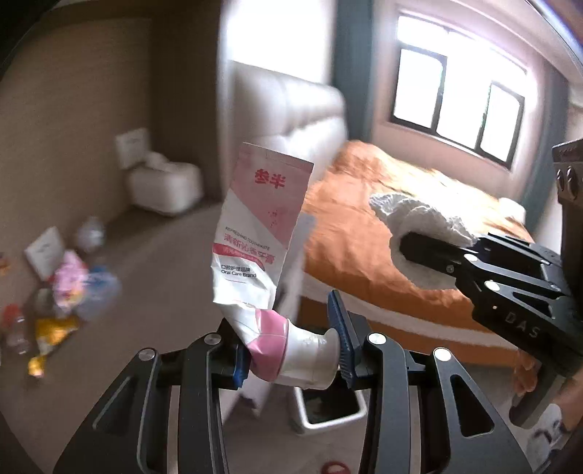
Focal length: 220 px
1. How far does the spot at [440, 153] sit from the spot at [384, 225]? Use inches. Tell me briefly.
I'd say 64.7 inches.
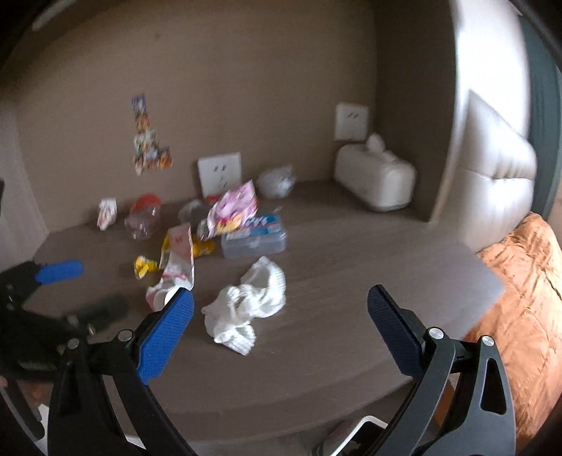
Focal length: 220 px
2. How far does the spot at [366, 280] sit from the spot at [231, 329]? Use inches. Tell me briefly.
I'd say 6.7 inches.
